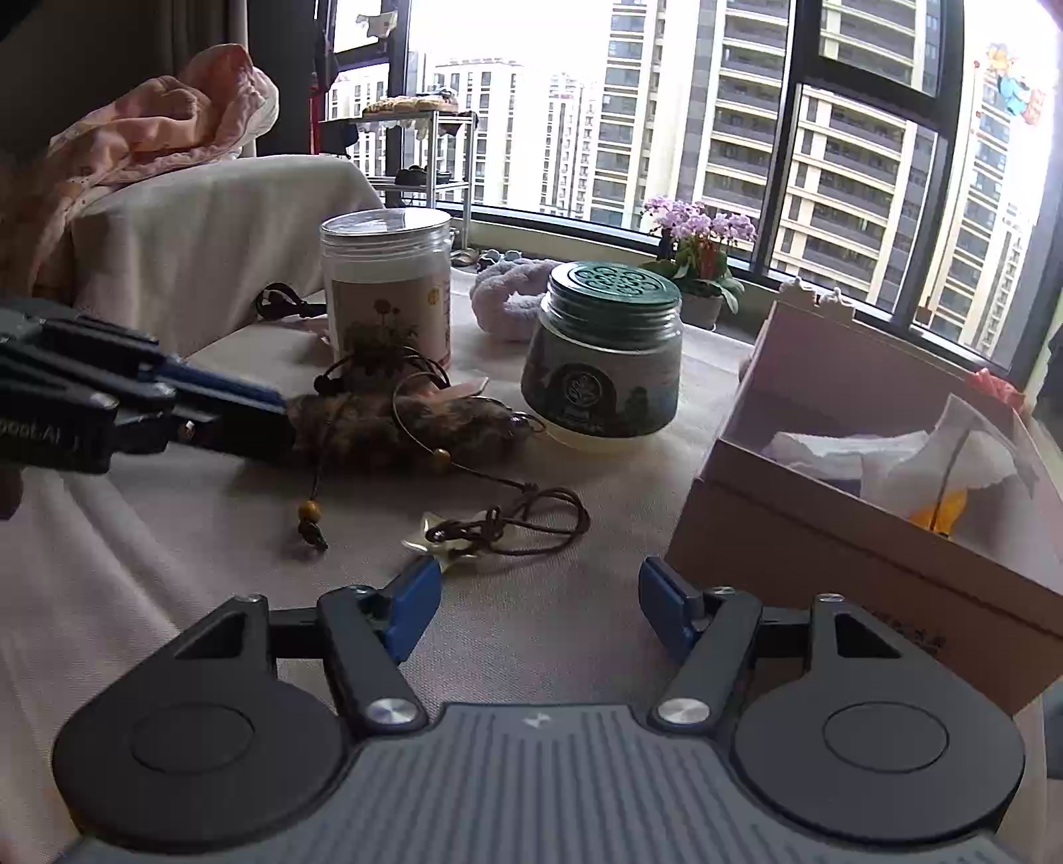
Which horizontal direction does the furry tail keychain at (345, 427) take toward the pink cardboard box at (747, 505) in this image, right or left? right
How does the white jar at (385, 262) compare with the pink cardboard box at (747, 505) in distance from the camera? Answer farther or closer. farther
Using the pink cardboard box at (747, 505) as the origin, is the white jar at (385, 262) up or down along the image's vertical axis? up
Moving the furry tail keychain at (345, 427) toward the green-lidded jar at (599, 376): is that a move to the left or to the right in this view? right
The white jar at (385, 262): which way does the pink cardboard box at (747, 505) have to move to get there, right or left? left
As seen in the frame, should the white jar at (385, 262) be carried up or down to reach the furry tail keychain at (345, 427)? down
